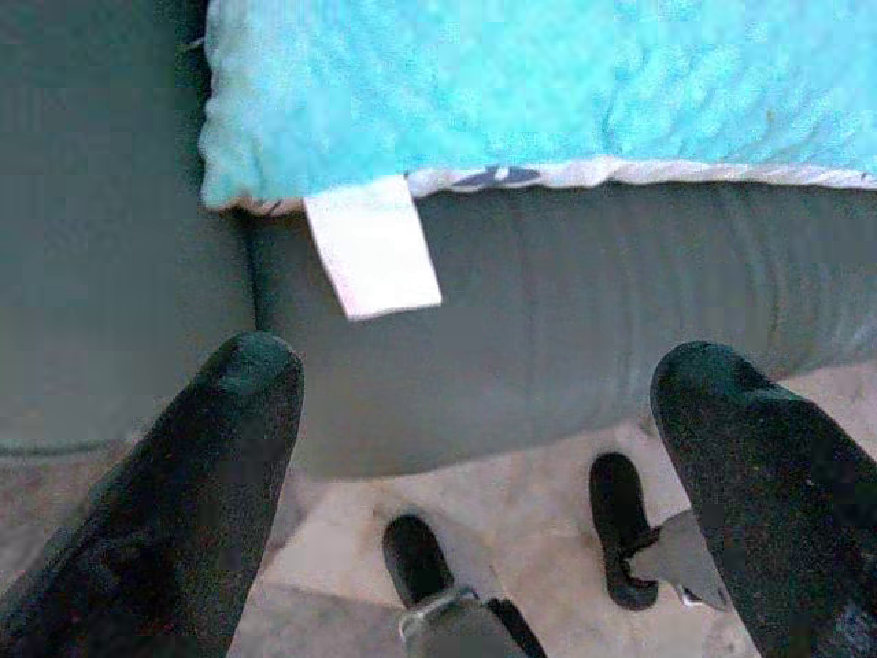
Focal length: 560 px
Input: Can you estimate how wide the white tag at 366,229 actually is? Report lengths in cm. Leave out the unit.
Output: 4.6
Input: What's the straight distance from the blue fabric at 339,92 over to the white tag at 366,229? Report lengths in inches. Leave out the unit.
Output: 2.2
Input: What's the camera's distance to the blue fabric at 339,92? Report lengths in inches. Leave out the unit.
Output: 8.5
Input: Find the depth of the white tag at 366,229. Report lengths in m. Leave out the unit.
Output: 0.242
